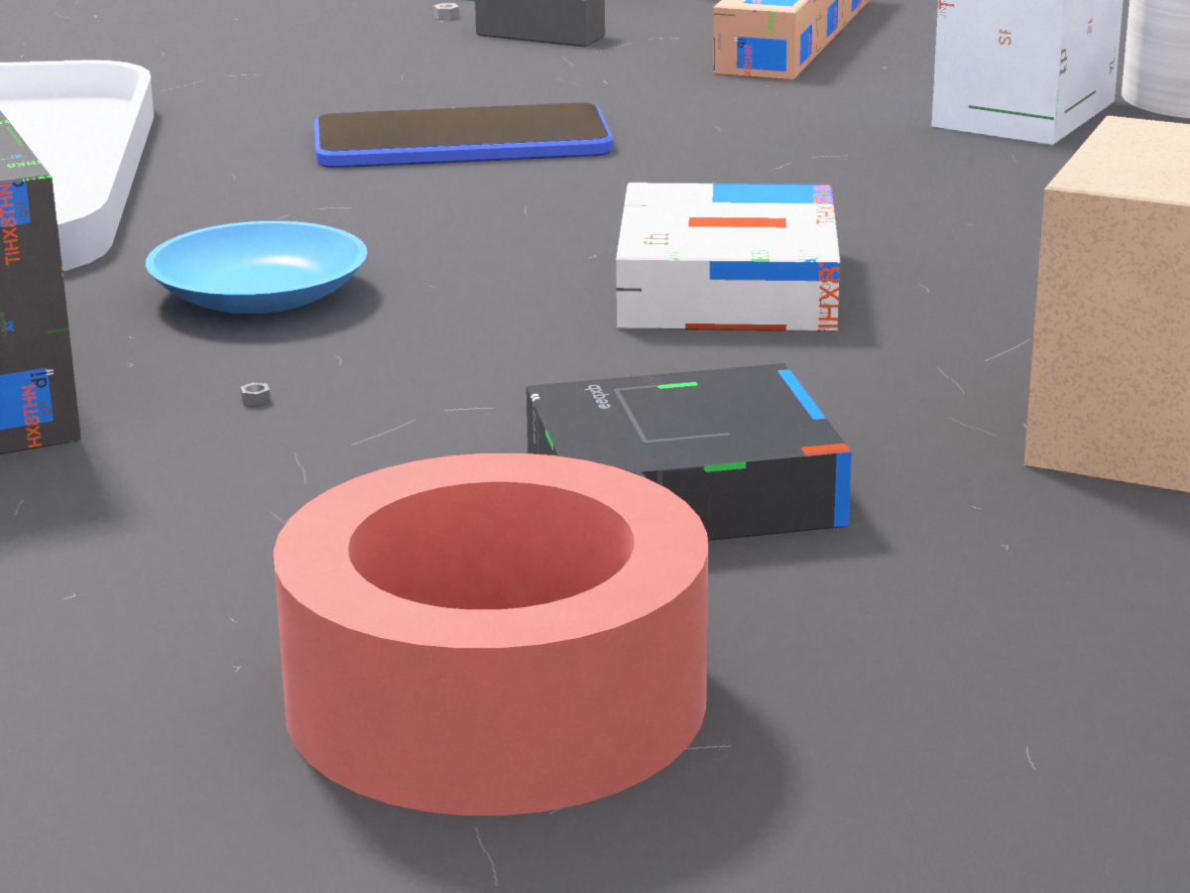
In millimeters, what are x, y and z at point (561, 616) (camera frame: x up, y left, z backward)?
(-42, 8, -572)

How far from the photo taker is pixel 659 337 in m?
0.876

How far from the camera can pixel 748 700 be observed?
62.9 centimetres

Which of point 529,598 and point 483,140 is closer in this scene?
point 529,598

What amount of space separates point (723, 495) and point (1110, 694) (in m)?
0.140

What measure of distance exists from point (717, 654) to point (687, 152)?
0.486 meters

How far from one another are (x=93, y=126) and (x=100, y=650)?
1.751 ft

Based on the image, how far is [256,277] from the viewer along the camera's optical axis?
929 mm

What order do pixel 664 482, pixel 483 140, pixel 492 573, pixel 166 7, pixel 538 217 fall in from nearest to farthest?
1. pixel 492 573
2. pixel 664 482
3. pixel 538 217
4. pixel 483 140
5. pixel 166 7

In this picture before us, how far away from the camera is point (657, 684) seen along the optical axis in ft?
1.919

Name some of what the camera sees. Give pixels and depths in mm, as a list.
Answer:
- box (707,444): 719 mm

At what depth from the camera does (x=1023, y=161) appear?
3.537 ft

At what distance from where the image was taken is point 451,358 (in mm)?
858

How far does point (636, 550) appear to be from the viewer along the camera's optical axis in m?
0.605

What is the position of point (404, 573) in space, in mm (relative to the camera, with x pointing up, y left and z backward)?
(-35, 54, -645)

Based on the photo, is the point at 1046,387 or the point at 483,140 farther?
the point at 483,140

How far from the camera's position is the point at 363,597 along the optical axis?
582 mm

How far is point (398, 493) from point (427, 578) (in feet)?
0.093
